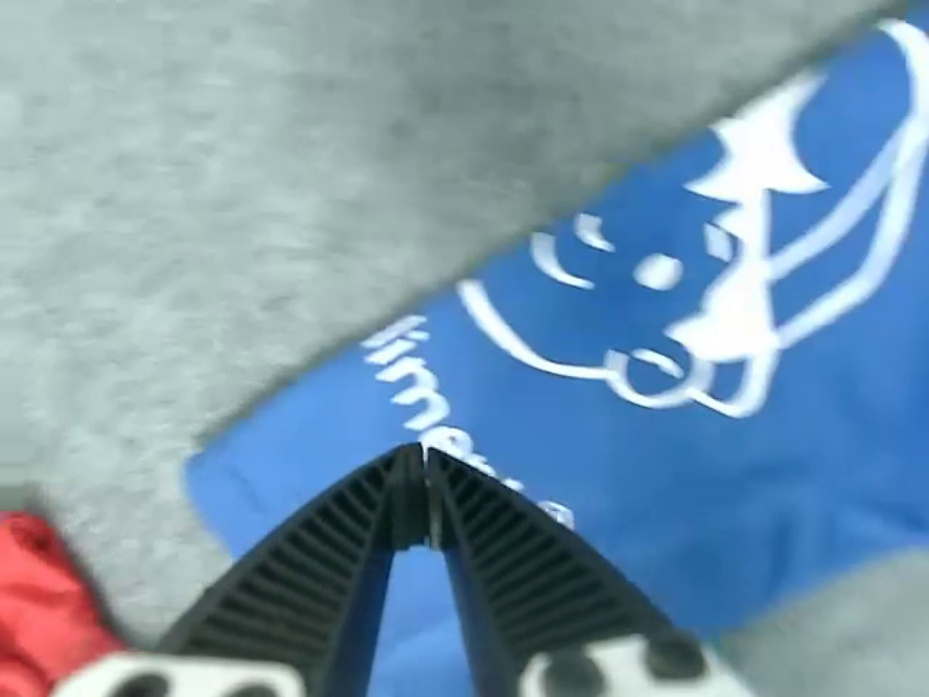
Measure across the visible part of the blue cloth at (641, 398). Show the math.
Physical size: about 14.7 cm
Endpoints: (545, 231), (764, 609)
Size in pixels = sqrt((764 - 545)^2 + (609 - 231)^2) = 437 px
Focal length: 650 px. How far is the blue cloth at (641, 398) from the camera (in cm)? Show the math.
Depth = focal length * physical size / size in pixels = 650 * 14.7 / 437 = 21.9 cm
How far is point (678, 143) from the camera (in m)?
0.197
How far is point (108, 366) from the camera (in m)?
0.220
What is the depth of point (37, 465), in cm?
22.8
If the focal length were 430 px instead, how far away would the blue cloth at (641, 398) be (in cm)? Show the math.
Depth = focal length * physical size / size in pixels = 430 * 14.7 / 437 = 14.5 cm
